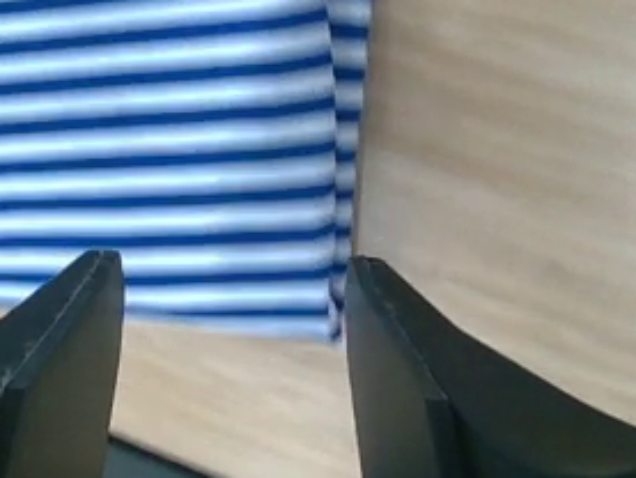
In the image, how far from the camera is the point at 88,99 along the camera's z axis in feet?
0.708

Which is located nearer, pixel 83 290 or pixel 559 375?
pixel 83 290

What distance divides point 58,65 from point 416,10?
0.087 meters

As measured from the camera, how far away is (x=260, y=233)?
0.217 m

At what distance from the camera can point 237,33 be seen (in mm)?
201

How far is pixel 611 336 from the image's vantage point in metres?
0.222

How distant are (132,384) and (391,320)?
0.527ft

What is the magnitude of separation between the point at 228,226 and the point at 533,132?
75 mm

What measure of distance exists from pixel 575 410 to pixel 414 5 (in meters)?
0.135

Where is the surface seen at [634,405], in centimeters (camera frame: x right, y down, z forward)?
(7.6, 4.0, 22.7)

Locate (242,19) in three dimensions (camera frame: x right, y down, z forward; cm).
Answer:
(-1.7, -5.0, 19.9)

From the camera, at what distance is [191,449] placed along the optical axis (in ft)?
0.854

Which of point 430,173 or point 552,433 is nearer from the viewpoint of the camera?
point 552,433

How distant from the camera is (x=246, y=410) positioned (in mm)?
252

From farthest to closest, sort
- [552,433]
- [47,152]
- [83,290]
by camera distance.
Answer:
[47,152]
[83,290]
[552,433]

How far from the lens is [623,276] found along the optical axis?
21.6cm

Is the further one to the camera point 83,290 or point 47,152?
point 47,152

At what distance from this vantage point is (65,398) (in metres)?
0.101

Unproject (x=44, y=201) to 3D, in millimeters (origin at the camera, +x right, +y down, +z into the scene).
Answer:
(-71, -10, 230)

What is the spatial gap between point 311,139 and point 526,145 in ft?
0.163

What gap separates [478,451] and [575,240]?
152mm

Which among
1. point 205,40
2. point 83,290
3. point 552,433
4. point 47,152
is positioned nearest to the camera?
point 552,433

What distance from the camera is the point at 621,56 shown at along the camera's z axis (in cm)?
19.8
